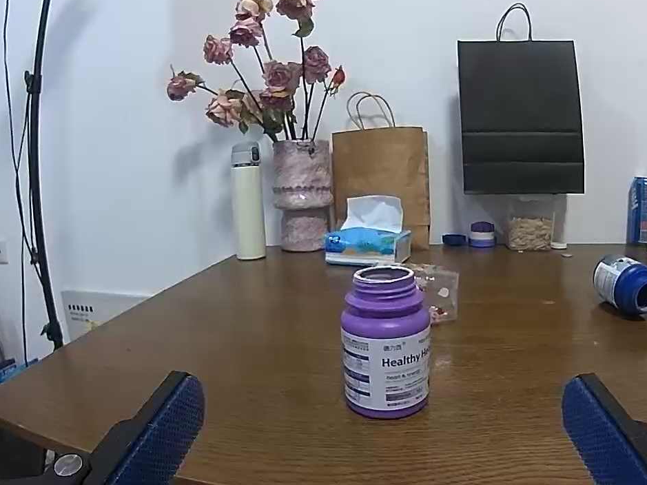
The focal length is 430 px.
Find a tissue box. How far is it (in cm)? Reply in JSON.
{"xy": [359, 246], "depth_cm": 73.9}
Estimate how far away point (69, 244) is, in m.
1.094
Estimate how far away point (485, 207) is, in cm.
95.9
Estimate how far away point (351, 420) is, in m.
0.283
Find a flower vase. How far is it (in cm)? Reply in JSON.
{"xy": [302, 162], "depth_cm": 85.4}
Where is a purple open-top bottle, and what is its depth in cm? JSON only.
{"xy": [386, 322], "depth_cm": 27.1}
